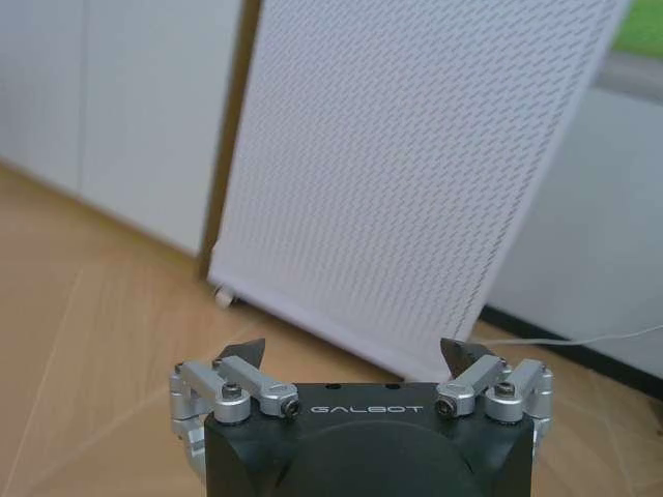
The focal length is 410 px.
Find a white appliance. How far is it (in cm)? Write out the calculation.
Pixel: (404, 123)
Endpoints: (252, 62), (531, 197)
Span in the image = √((531 − 252)² + (197 − 62)²) = 310 px
Actual span ≈ 53.2 cm
Distance = focal length × actual span / span in the image = 410 × 53.2 / 310 = 70.4 cm
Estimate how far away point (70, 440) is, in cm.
55.0
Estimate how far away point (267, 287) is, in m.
0.85
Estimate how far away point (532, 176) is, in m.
0.61
